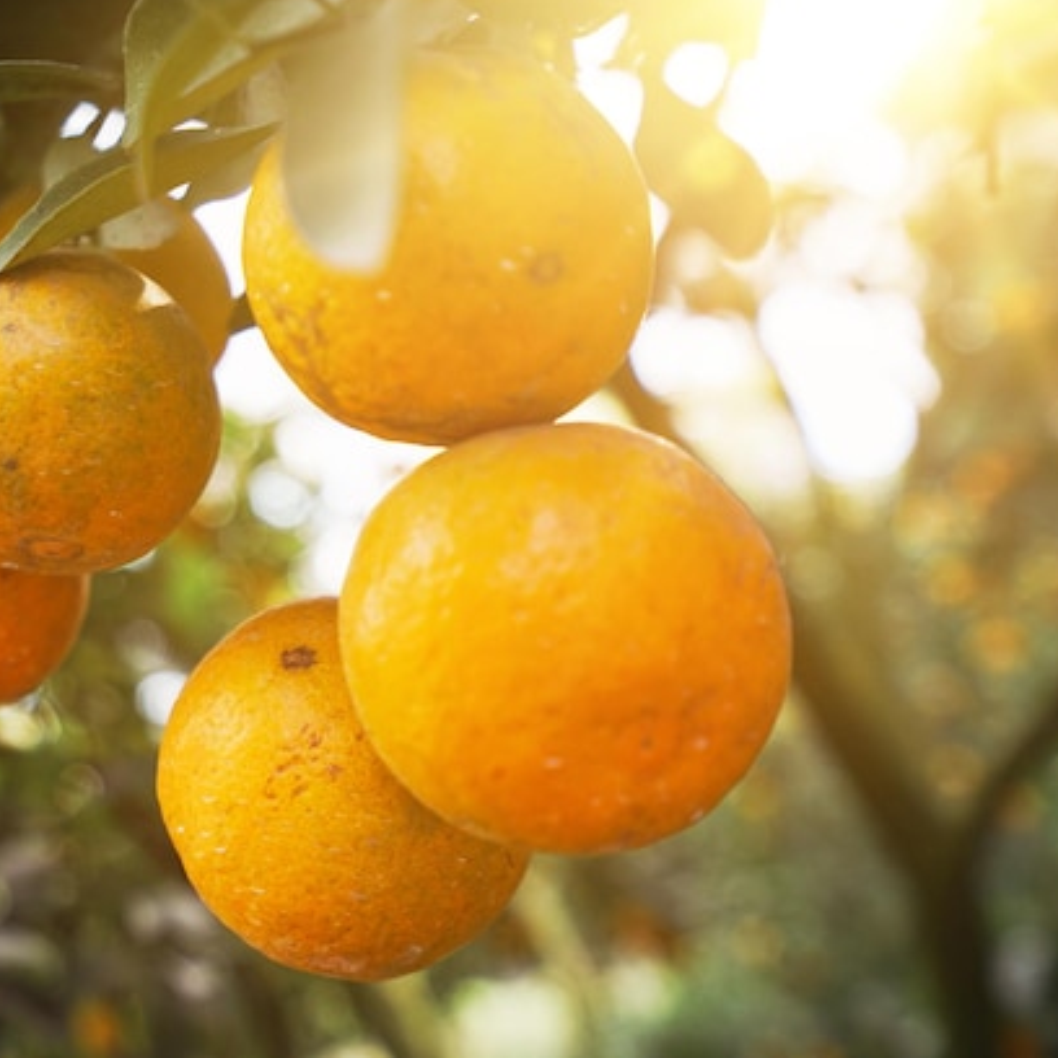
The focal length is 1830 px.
Tell me the distance between the camera and the green-tinged orange @ column 55, row 416. I need it in cm. Format: JSON

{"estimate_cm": 35.1}

Tell me: the point at column 304, row 675 or the orange @ column 564, row 636, which is nearer the camera? Format: JSON

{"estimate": "orange @ column 564, row 636"}

Measure the straight-line distance from the point at column 740, row 623 to the green-tinged orange @ column 55, row 416. I need it in cm. Format: JSON

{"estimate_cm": 13.3}

What's the camera depth reading for the point at column 112, row 356 in cm? Format: JSON

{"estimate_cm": 35.4}

Checking: how far is the point at column 740, row 623 from my camera right now in cm? Format: JSON

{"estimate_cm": 31.2}

distance camera the point at column 276, row 670
I need it in cm. Format: JSON

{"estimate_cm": 35.6}

how far away is the point at column 276, row 670 from the orange @ column 564, row 636
I need it in cm. Format: JSON

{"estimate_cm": 7.2}

